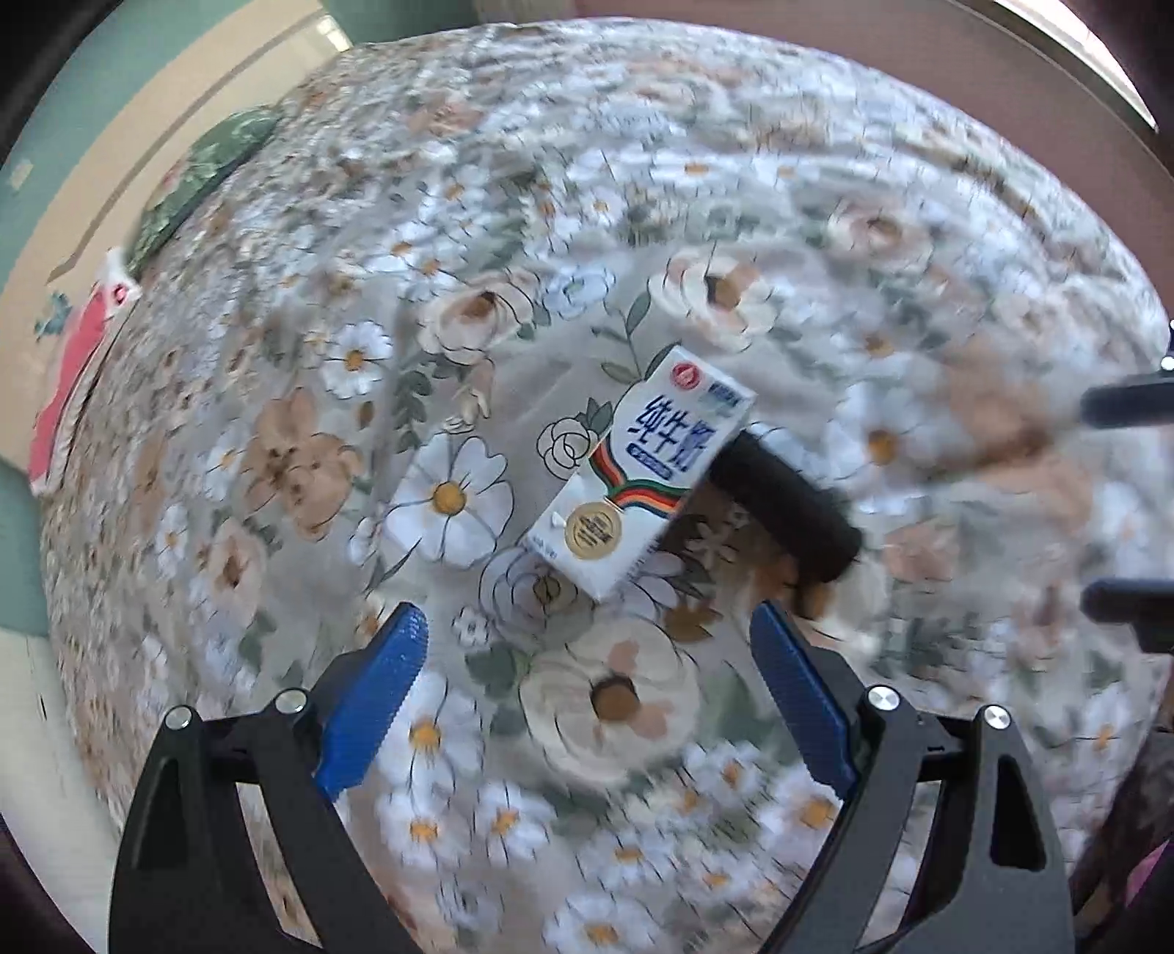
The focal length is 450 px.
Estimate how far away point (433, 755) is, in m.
0.208
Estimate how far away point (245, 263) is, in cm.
42.2
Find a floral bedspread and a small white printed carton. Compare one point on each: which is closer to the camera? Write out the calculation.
Floral bedspread: at (365, 365), depth ≈ 29.7 cm
Small white printed carton: at (609, 514), depth ≈ 20.2 cm
Depths: 20.2 < 29.7
Answer: small white printed carton
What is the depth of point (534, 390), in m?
0.259
